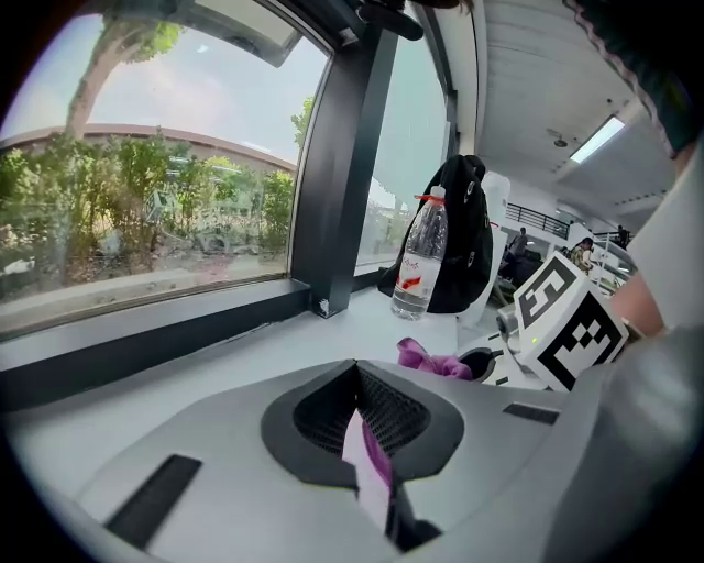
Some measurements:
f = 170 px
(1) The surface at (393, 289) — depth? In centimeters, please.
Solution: 51.0 centimeters.
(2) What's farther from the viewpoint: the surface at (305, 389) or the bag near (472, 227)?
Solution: The bag near (472, 227).
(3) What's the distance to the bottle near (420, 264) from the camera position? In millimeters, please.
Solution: 342 millimeters.
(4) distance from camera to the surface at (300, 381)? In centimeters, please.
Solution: 7.4 centimeters.
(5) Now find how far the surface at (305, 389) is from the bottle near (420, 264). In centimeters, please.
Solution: 33.3 centimeters.
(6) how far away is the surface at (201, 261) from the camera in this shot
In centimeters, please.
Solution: 21.0 centimeters.
